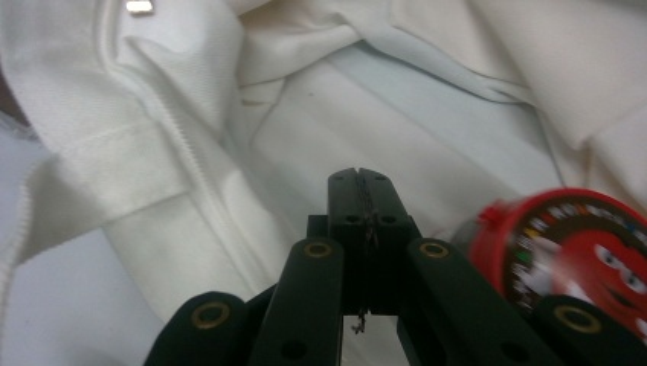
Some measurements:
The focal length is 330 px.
what is distance of the surface at (273,249) to the camera
That's 11.8 cm.
What is the distance between the camera and the surface at (67,87)?
10.8 cm, roughly.
Could you estimate how far the surface at (515,61) is from the camera?
17.8 cm from the camera.
